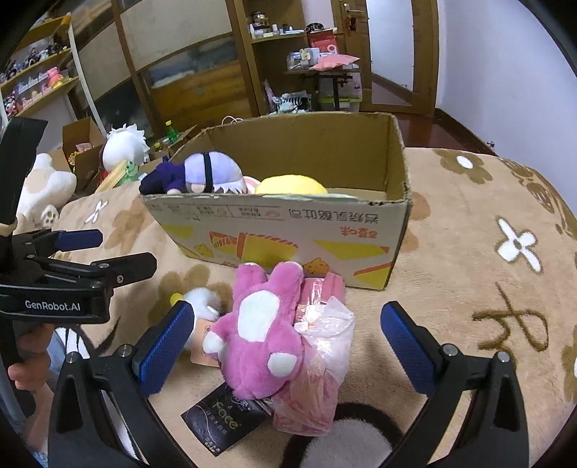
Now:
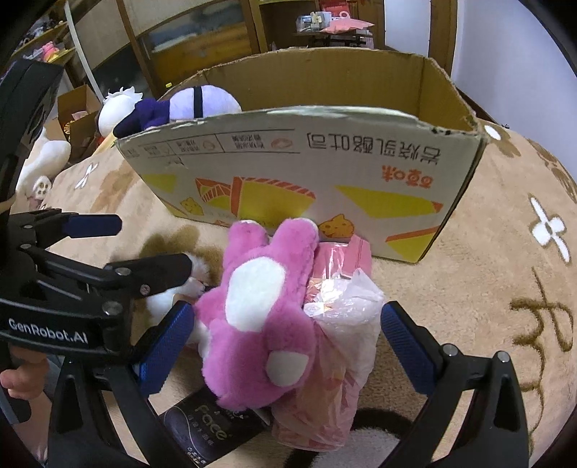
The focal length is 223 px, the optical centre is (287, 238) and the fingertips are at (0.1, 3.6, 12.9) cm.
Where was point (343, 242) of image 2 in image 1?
[321, 277]
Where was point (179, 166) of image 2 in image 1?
[196, 222]
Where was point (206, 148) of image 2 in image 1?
[219, 213]
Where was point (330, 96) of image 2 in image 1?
[315, 151]
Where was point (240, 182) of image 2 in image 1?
[244, 236]
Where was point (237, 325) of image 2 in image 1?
[246, 337]
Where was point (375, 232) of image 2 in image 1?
[345, 269]
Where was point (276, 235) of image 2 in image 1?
[272, 275]
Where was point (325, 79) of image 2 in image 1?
[309, 138]
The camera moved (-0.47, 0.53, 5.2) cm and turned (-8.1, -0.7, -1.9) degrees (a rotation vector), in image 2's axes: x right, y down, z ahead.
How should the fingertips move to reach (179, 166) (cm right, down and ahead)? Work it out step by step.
In image 1: (196, 222)
Lens distortion: too large to triangulate
Depth ≈ 13.3 cm
Right of the camera ≈ -7.4 cm
Down from the camera ≈ -4.9 cm
From the fingertips = (right, down, depth) − fingertips = (-7.4, -4.9, 13.3) − (0.1, 3.6, 12.9) = (-7.5, -8.5, 0.4) cm
Is that point where the fingertips would close? no
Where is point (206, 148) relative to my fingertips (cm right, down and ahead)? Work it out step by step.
In image 1: (219, 213)
Lens distortion: too large to triangulate
Depth ≈ 11.0 cm
Right of the camera ≈ -4.5 cm
Down from the camera ≈ -5.0 cm
From the fingertips = (right, down, depth) − fingertips = (-4.5, -5.0, 11.0) − (0.1, 3.6, 12.9) = (-4.6, -8.6, -1.9) cm
Is that point where the fingertips would close? no
